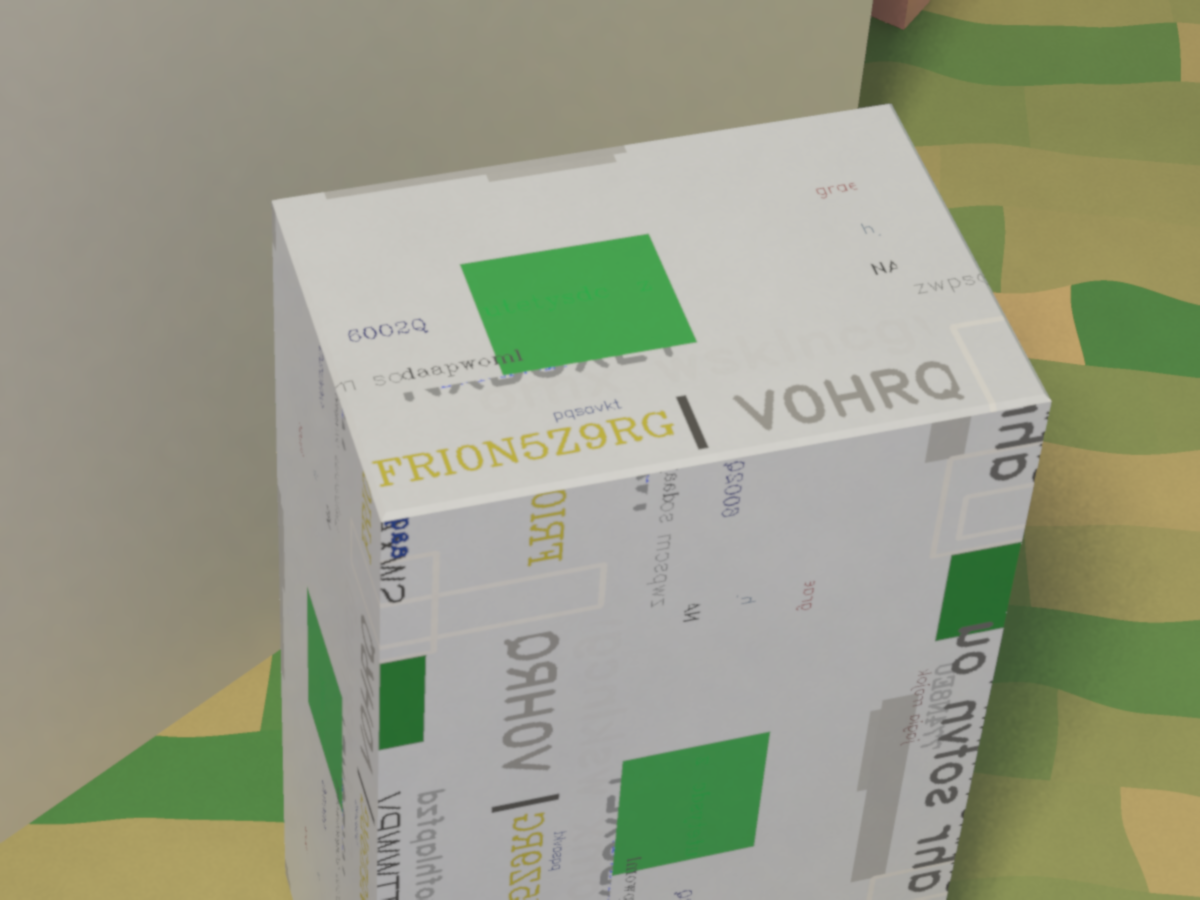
The box at (643, 522) appears at a camera distance of 452 millimetres.
The vector from the box at (643, 522) to the spot at pixel (17, 649) has a length of 153 millimetres.
The depth of the spot at pixel (17, 649) is 563 millimetres.
The vector from the spot at pixel (317, 469) to the spot at pixel (276, 768) has a length of 139 millimetres.
The camera's distance to the spot at pixel (1004, 671) comes out to 632 millimetres.
